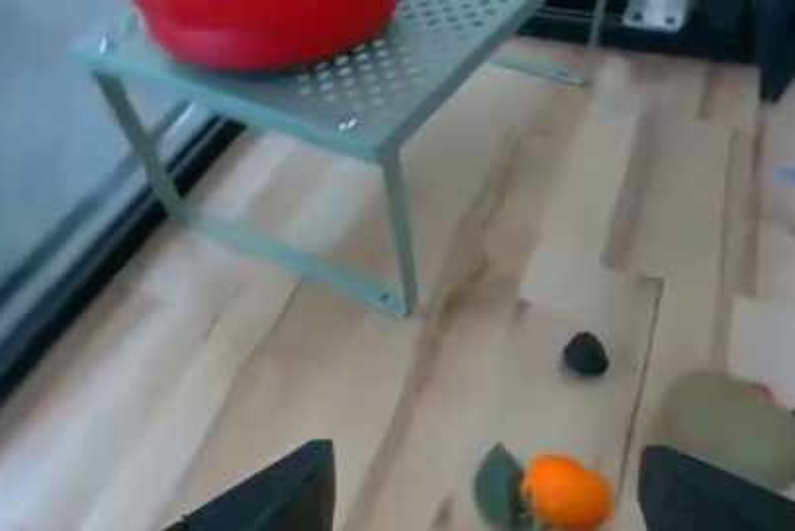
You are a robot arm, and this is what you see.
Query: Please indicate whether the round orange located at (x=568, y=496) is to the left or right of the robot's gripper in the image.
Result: right
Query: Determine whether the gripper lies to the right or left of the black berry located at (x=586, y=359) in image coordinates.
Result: left
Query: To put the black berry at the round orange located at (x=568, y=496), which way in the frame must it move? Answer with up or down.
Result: down
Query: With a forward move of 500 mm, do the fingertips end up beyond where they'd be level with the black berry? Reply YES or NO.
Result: YES
